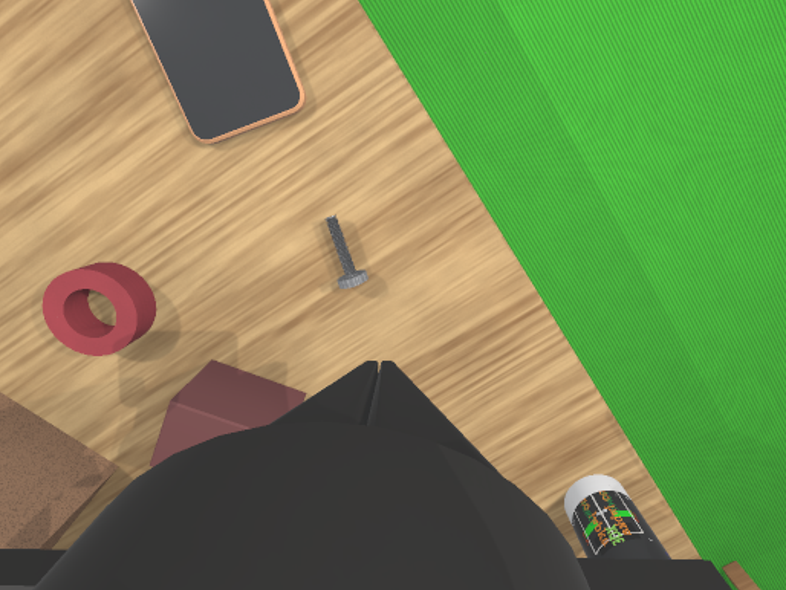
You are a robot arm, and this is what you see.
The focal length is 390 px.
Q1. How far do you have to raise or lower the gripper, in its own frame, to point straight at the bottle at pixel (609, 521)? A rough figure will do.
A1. Offset is 17 centimeters down.

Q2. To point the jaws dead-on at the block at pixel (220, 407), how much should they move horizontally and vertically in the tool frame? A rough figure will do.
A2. About 10 centimeters to the left and 8 centimeters down.

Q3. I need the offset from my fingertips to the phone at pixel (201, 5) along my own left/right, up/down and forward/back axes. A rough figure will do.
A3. 11 centimeters to the left, 15 centimeters up and 13 centimeters forward in the gripper frame.

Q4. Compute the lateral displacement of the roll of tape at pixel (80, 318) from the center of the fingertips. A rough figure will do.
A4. Probably 21 centimeters to the left.

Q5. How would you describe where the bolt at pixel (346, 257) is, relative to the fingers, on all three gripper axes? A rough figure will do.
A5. I'd say 3 centimeters to the left, 0 centimeters up and 13 centimeters forward.

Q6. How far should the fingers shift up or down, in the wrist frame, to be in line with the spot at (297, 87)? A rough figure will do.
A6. Around 10 centimeters up, I think.

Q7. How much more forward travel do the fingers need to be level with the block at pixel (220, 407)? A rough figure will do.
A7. Estimated 9 centimeters.

